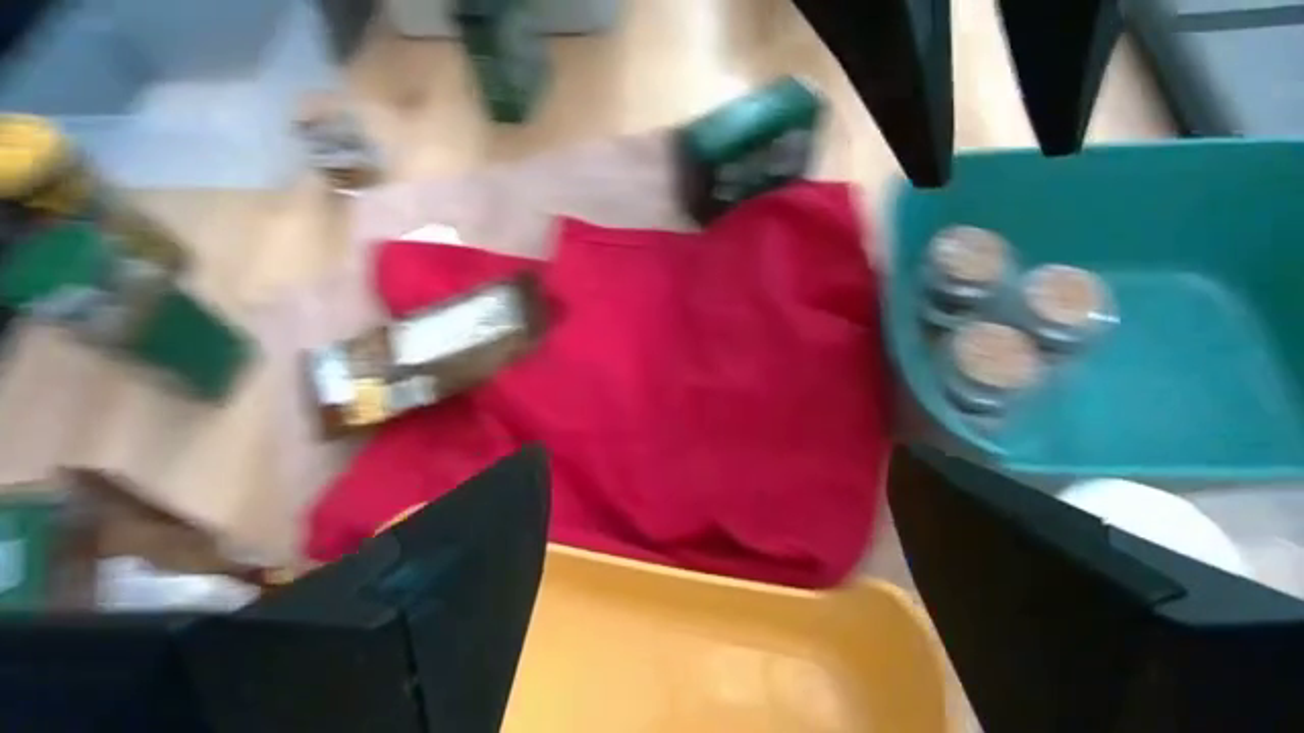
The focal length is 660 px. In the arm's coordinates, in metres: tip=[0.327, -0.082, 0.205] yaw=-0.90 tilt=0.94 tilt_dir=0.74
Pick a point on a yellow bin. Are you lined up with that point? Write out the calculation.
Yellow bin: pixel (667, 650)
Spot straight below the gripper: (715, 671)
Offset right in the image: about -0.021 m
Offset up in the image: about 0.009 m
Image right, in the arm's axes = (cos(yaw), sin(yaw)) = (cos(-0.90), sin(-0.90)) = (0.622, -0.783)
Image up, in the arm's axes = (-sin(yaw), cos(yaw)) = (0.783, 0.622)
Move = offset right * image right + offset up * image up = -0.021 * (0.622, -0.783) + 0.009 * (0.783, 0.622) = (-0.006, 0.022) m
Goal = tip + move = (0.327, -0.082) + (-0.006, 0.022) = (0.321, -0.060) m
Distance to move = sqrt((-0.006)^2 + 0.022^2) = 0.023 m
Lined up (within 0.02 m)? 0.023 >= 0.02, so no
